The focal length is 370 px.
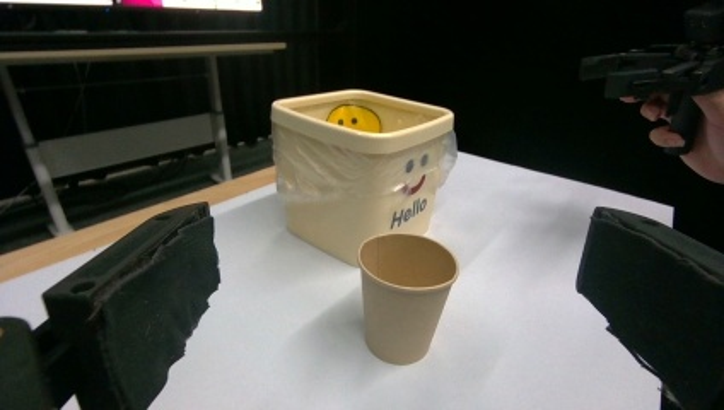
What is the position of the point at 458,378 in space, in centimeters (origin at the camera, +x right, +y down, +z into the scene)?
(7.3, 13.0, 27.8)

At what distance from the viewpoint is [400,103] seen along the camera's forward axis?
46.1cm

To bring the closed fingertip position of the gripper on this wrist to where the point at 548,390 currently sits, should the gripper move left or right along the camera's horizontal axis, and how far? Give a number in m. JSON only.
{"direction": "right", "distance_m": 0.128}

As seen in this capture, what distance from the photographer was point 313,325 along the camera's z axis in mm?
320

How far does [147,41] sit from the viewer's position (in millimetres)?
1383

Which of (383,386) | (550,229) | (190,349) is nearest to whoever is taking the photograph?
(383,386)

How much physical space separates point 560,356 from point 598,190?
0.41 m

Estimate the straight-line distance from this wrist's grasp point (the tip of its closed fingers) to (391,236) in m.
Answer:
0.19

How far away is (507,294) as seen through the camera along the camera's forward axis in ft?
1.20

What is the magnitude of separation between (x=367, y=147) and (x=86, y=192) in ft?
6.92

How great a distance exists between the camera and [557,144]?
101.4 cm

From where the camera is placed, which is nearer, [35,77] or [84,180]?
[35,77]

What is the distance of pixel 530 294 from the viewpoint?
0.37 meters

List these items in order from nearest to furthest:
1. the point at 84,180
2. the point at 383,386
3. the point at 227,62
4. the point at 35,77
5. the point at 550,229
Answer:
the point at 383,386
the point at 550,229
the point at 35,77
the point at 84,180
the point at 227,62

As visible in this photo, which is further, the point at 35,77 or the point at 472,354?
the point at 35,77

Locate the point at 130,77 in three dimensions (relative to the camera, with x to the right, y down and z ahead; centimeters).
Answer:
(-116.9, -64.5, 185.6)

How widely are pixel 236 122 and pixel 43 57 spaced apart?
134.0cm

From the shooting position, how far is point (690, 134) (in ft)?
1.34

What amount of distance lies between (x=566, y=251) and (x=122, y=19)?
2075 mm

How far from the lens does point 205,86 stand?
2183 mm

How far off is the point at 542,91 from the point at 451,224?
2.366 feet

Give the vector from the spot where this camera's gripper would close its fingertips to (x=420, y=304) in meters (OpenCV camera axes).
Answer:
(0.030, 0.060, 0.138)

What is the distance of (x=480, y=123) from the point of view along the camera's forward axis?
3.790 ft

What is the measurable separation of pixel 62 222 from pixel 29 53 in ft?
2.35

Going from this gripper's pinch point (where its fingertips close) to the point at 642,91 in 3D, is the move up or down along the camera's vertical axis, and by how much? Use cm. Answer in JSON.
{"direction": "up", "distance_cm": 11.9}

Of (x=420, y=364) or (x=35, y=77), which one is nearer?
(x=420, y=364)

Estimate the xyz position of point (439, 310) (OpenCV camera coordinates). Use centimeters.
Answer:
(5.6, 7.5, 26.6)
